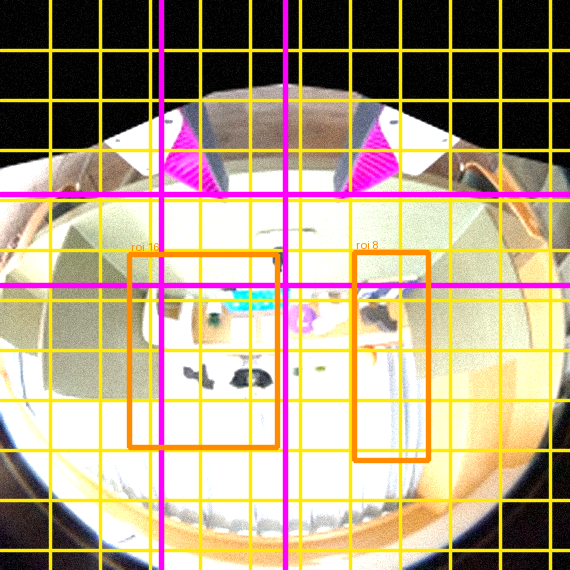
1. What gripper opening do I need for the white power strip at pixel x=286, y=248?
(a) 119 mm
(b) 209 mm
a
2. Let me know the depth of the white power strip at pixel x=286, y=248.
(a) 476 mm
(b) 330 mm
a
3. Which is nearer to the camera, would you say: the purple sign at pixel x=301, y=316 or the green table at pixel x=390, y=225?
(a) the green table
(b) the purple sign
a
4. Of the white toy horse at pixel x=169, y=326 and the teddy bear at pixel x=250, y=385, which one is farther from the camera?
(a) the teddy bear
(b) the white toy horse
a
